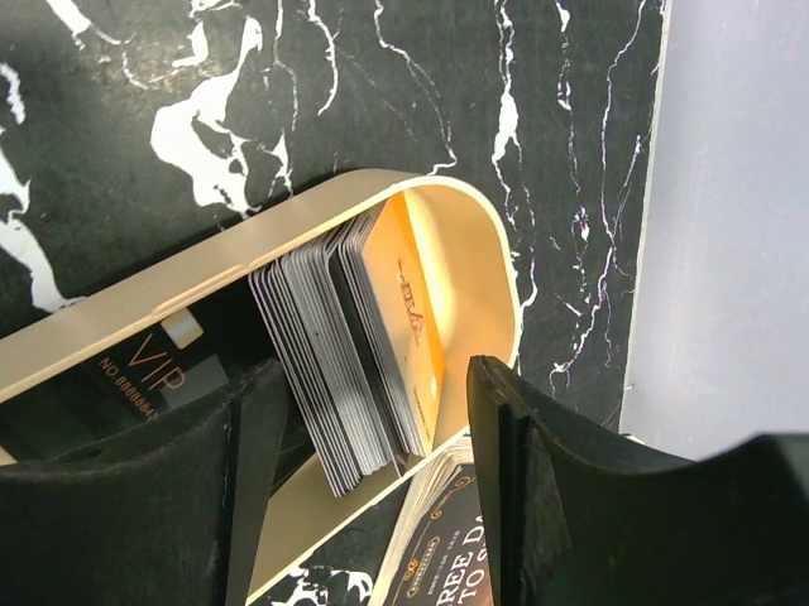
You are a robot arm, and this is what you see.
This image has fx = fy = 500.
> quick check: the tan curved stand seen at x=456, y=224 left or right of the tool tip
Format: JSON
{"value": "right"}
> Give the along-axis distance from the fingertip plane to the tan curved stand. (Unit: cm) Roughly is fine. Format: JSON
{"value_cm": 5}
